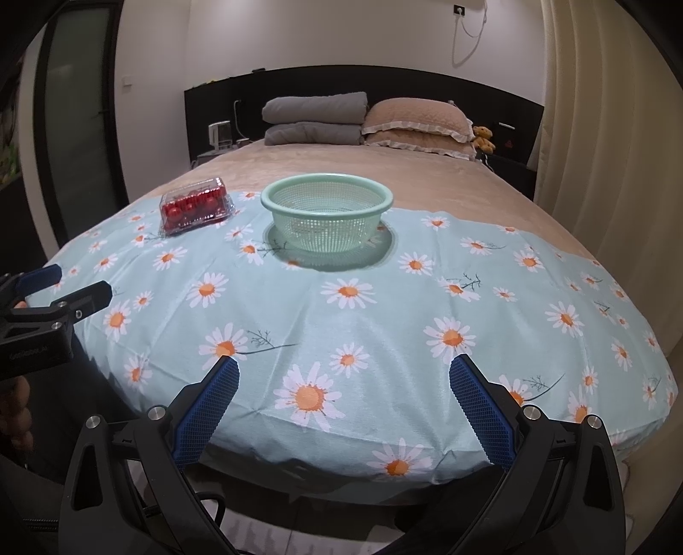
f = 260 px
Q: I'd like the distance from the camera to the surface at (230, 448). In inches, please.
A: 7.9
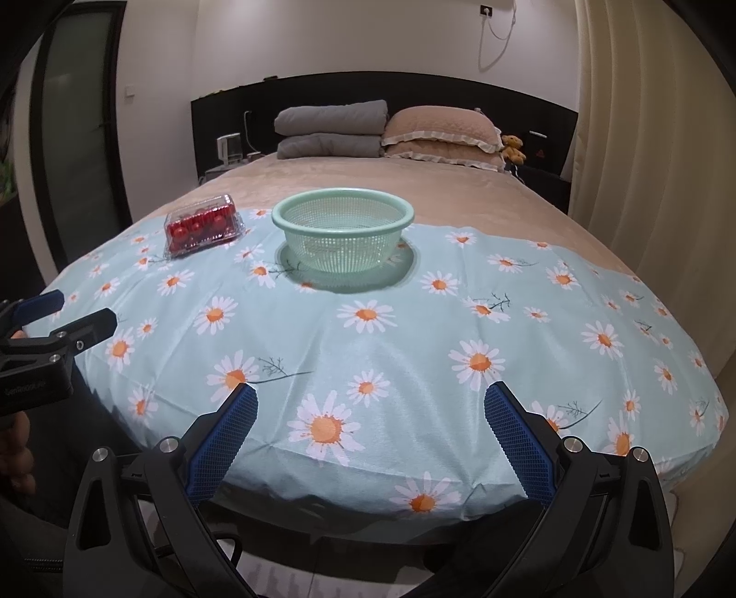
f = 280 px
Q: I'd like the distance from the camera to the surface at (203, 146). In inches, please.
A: 72.5
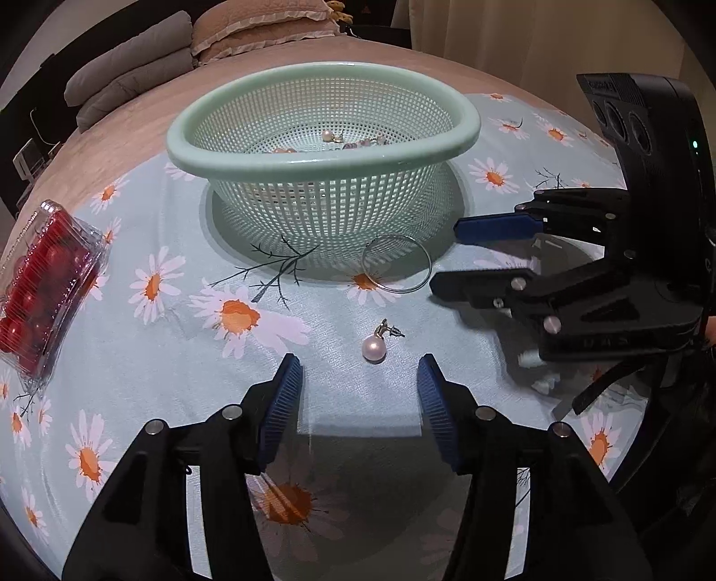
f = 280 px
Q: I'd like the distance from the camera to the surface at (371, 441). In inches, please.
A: 4.3
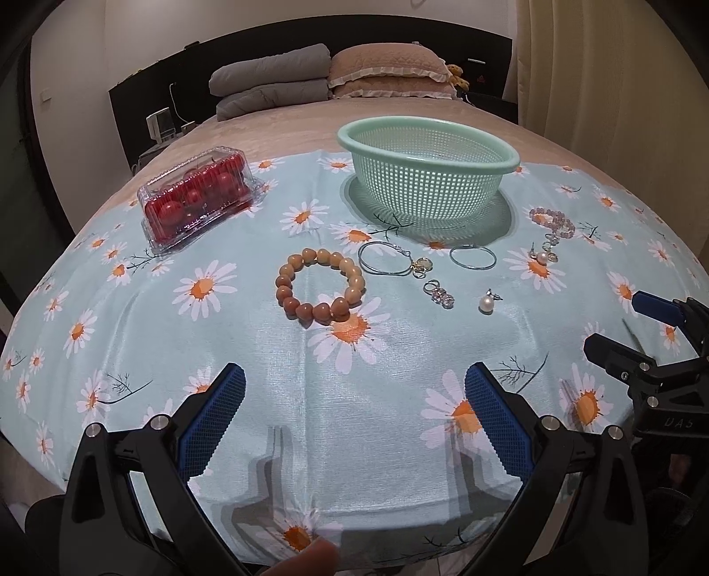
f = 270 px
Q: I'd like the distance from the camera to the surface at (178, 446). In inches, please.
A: 2.2
